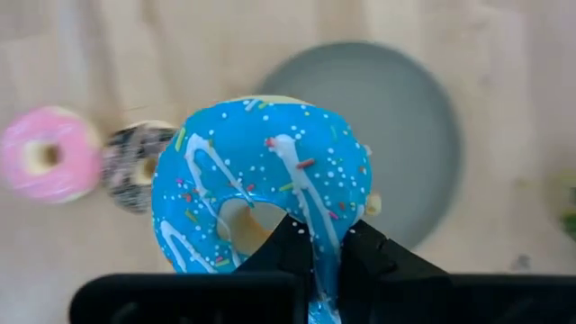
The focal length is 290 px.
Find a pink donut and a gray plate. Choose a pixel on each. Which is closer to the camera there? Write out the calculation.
Pink donut: pixel (50, 142), depth ≈ 24.2 cm
Gray plate: pixel (355, 77), depth ≈ 26.8 cm
Depths: 24.2 < 26.8
Closer: pink donut
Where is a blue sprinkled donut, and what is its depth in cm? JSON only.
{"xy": [265, 148], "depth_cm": 8.1}
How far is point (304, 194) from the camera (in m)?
0.08
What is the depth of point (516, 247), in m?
0.29
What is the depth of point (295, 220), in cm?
8.6
